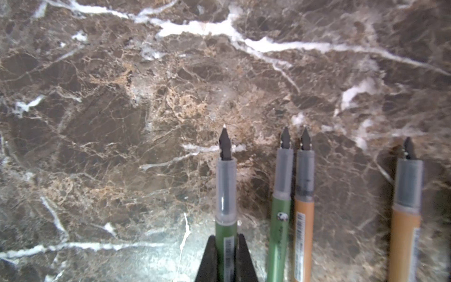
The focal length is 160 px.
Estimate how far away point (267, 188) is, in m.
0.114
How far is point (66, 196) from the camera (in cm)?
13.0
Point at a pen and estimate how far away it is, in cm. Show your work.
Position in the image: (284, 161)
Opposite edges: (272, 204), (290, 205)
Span in pixels = sqrt((290 - 272)**2 + (205 - 204)**2) = 18 px
Actual span ~ 1.1 cm
Depth = focal length * actual span / span in pixels = 160 * 1.1 / 18 = 9.8 cm
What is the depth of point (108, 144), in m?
0.126
